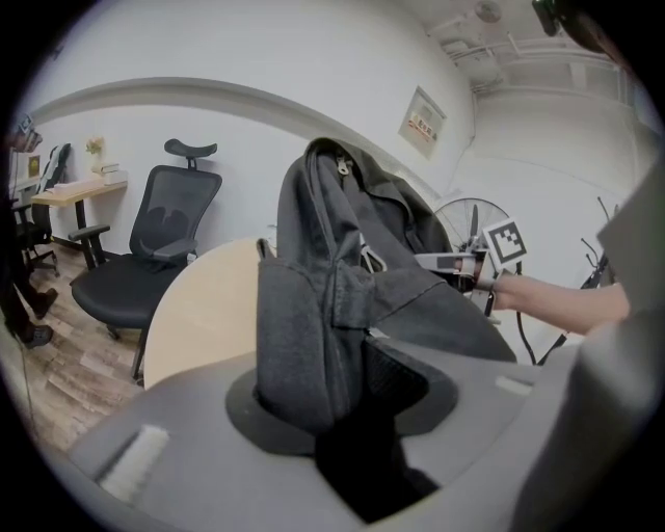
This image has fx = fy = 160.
Input: Point (448, 158) is how far from the camera?
Output: It's roughly 122 cm from the lens.
Input: Point (224, 247) to point (337, 129), how far?
Output: 112 cm or so.
Input: What's the z-distance of point (229, 254) from the camera?
Output: Roughly 37 cm.
Input: What is the distance between the camera and point (242, 224)?
Output: Its depth is about 106 cm.
Input: Out of point (417, 228) and point (224, 247), which is closer in?
Output: Point (417, 228) is in front.
Input: What depth does the camera see point (218, 229) at?
Output: Roughly 100 cm from the viewpoint.
